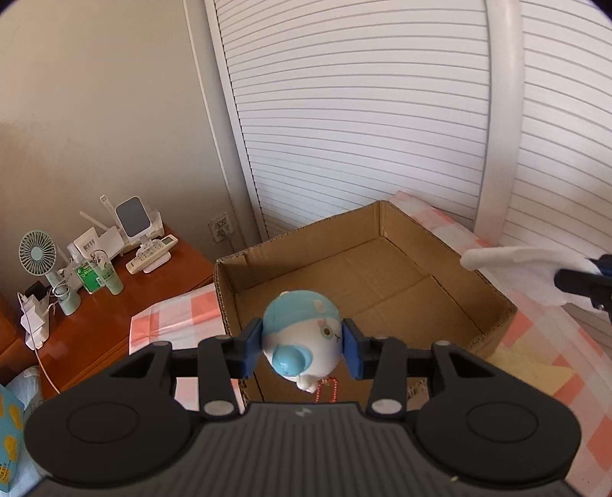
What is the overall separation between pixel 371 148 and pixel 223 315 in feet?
1.456

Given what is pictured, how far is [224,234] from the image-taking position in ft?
3.336

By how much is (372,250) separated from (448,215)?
0.212 metres

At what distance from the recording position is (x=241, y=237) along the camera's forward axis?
1075mm

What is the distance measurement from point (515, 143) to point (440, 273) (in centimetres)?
22.6

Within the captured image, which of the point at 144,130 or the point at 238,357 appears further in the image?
the point at 144,130

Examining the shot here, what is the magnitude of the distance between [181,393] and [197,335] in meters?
0.086

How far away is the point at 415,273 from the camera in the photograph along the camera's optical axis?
35.0cm

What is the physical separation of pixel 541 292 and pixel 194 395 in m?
0.469

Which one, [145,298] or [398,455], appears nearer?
[398,455]

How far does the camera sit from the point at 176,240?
60.1 centimetres

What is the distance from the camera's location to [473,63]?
29.4 centimetres

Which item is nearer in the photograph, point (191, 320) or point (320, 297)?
point (320, 297)

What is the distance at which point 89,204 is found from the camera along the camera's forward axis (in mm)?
625

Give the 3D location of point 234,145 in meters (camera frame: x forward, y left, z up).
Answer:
(0.877, 0.225, 0.369)

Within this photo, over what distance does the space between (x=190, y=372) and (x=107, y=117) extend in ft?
2.636

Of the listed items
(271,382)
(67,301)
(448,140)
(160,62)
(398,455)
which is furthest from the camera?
(160,62)

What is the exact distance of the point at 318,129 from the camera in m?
0.609

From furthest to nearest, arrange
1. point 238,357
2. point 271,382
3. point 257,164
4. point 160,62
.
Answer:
point 257,164 > point 160,62 > point 271,382 > point 238,357

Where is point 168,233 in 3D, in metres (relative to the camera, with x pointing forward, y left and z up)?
(0.691, 0.352, 0.063)

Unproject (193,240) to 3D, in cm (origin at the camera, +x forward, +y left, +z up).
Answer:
(93.8, 37.6, 5.7)

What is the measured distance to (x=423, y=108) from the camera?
0.408 m

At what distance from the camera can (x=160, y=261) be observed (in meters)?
0.576
